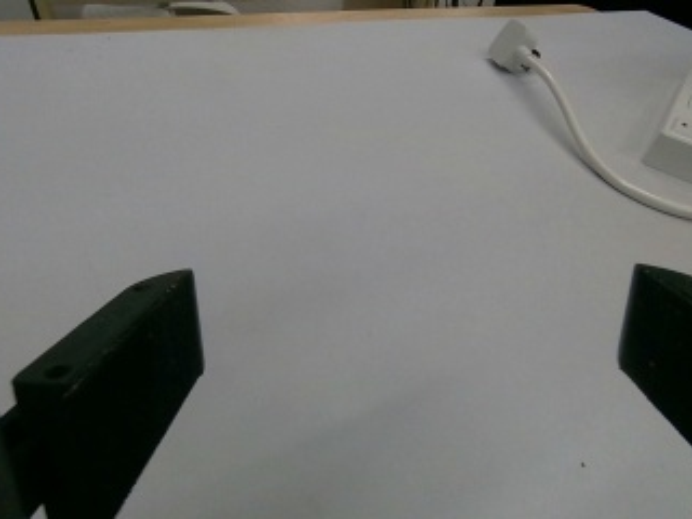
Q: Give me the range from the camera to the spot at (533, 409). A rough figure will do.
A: 0.17 meters
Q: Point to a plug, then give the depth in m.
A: (515, 44), 0.39 meters
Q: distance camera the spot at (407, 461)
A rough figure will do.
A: 0.15 meters
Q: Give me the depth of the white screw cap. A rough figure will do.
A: I can't find the white screw cap in this picture.
